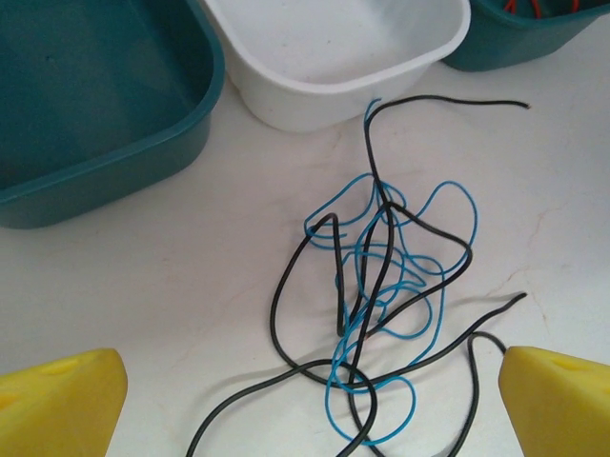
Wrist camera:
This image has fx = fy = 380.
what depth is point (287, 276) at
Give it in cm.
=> 22.9 centimetres
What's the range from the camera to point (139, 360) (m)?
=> 0.201 metres
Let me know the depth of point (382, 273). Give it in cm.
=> 22.1 centimetres
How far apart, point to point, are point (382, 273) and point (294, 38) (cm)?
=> 19.2 centimetres
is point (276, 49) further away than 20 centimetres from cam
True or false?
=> true
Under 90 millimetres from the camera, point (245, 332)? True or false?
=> false
